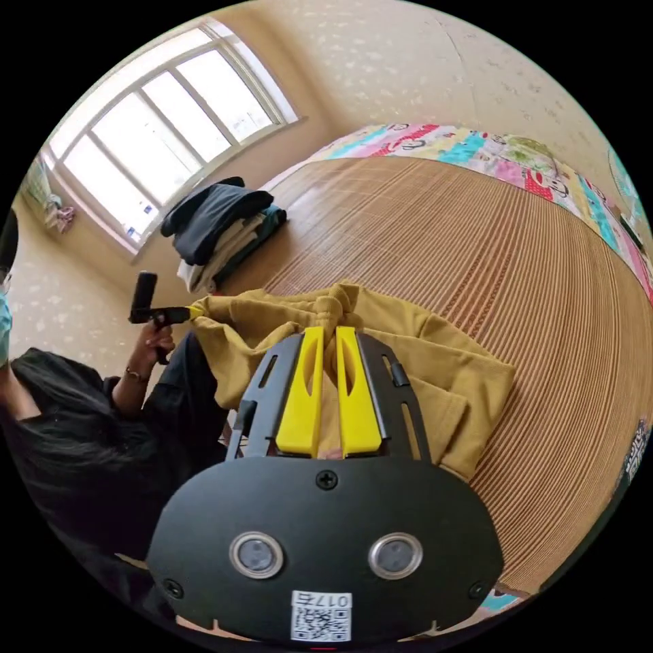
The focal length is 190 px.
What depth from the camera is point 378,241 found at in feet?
1.138

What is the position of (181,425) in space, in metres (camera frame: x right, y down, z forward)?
(-0.367, 0.232, 0.362)

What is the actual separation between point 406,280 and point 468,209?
265 millimetres

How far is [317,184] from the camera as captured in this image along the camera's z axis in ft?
1.959

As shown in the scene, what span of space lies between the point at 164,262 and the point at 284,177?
3.629 ft

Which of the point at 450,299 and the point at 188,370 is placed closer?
the point at 450,299

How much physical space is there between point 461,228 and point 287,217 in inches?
19.77

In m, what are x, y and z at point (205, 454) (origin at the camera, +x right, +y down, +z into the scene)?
(-0.314, 0.312, 0.371)

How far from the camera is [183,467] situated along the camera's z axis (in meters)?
0.286

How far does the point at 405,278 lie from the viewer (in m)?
0.288

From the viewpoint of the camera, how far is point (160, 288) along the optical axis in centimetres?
117.3

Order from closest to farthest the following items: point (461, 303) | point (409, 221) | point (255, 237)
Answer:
point (461, 303) → point (409, 221) → point (255, 237)

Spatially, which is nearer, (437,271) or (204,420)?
(437,271)

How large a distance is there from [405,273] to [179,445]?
0.608m

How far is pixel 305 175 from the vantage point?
2.319 feet

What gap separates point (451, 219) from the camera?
305mm

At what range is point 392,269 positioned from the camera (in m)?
0.304

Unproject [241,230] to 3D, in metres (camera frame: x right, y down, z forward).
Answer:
(-0.234, -0.281, 0.444)

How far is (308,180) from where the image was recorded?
654mm

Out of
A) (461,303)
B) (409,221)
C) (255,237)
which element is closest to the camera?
(461,303)

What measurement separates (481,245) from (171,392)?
2.540ft

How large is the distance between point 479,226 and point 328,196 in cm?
43.9
